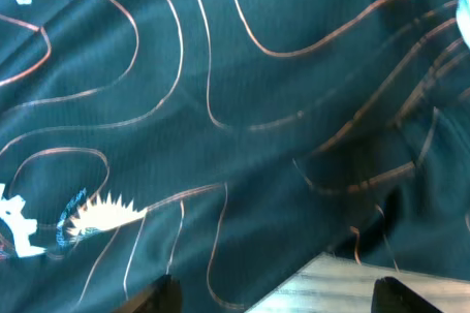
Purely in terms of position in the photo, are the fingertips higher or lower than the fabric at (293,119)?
lower
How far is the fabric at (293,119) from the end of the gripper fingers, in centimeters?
6.4 centimeters
